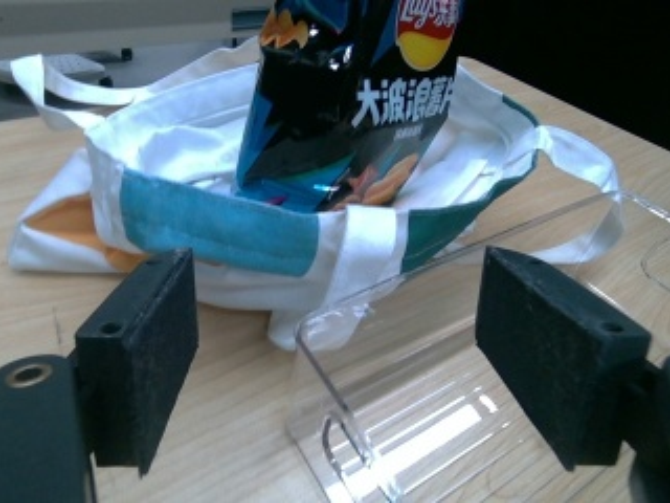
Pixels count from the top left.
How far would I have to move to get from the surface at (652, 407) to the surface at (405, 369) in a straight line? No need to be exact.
Approx. 21 centimeters.
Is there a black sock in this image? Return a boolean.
False
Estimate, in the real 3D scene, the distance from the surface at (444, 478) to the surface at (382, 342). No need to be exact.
Approx. 8 centimeters.
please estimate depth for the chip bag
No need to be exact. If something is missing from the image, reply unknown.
Approx. 22 centimeters.
